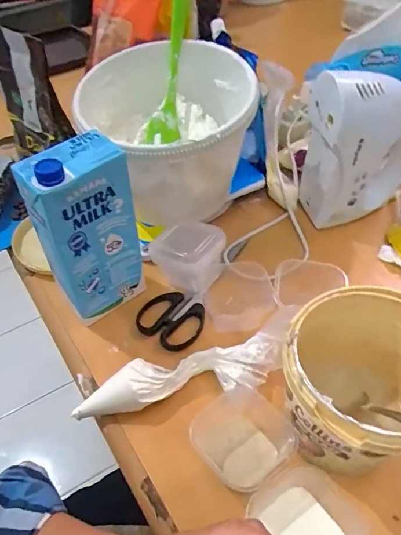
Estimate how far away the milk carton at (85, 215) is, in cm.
44.5
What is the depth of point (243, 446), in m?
0.368
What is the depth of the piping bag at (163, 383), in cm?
42.8
